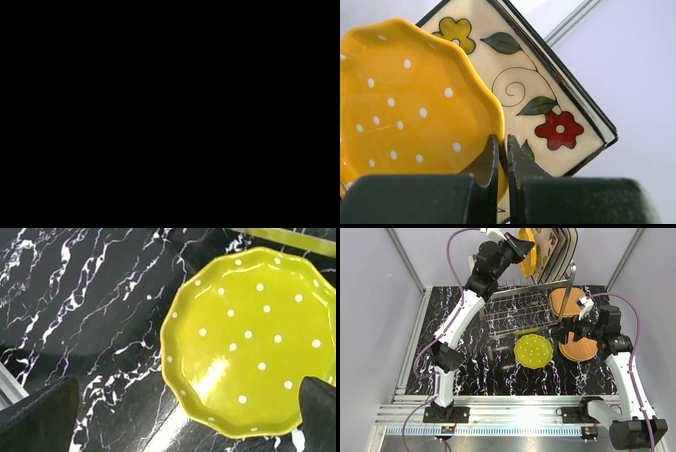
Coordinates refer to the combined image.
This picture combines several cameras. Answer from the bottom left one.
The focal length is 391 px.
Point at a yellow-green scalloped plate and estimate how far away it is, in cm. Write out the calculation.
Location: (258, 340)
Opposite edges: (185, 410), (321, 275)
Span in pixels = √((321 − 185)² + (410 − 275)²) = 192 px
True span ≈ 19.2 cm
Depth = focal length × true span ÷ span in pixels = 391 × 19.2 ÷ 192 = 39.1 cm
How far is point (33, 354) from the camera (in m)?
0.52
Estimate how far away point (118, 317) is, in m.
0.49
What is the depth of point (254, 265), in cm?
42.2
